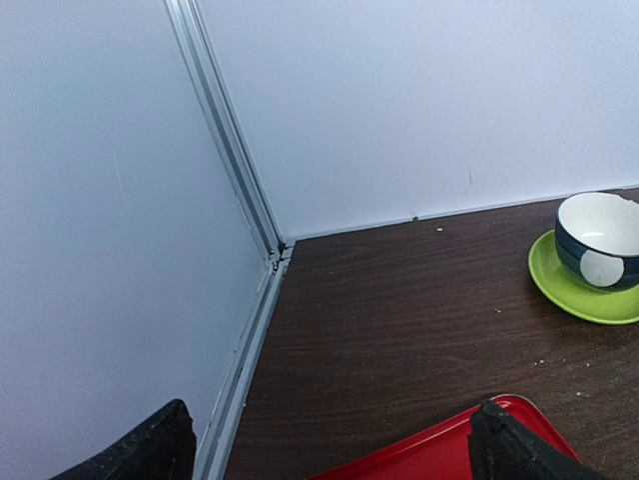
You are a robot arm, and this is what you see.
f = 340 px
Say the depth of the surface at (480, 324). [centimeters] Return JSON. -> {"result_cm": 27.7}
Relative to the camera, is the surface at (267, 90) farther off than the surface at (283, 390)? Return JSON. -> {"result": true}
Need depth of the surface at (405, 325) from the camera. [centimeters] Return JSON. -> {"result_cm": 30.3}
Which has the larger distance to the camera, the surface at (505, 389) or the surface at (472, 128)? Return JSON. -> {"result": "surface at (472, 128)"}
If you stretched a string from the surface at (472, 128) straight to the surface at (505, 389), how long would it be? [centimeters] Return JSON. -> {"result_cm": 33.2}
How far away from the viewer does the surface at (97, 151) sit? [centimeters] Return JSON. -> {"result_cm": 21.9}
